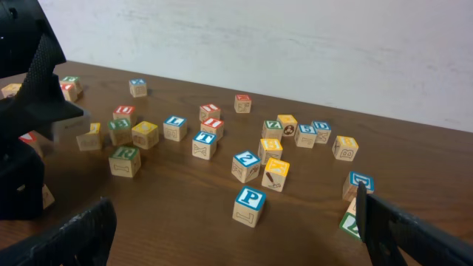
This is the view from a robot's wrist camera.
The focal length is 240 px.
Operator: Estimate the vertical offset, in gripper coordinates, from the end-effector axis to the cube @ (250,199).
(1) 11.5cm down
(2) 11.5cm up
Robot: 1
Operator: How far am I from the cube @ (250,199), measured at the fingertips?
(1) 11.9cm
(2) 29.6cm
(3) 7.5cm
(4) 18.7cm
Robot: 4
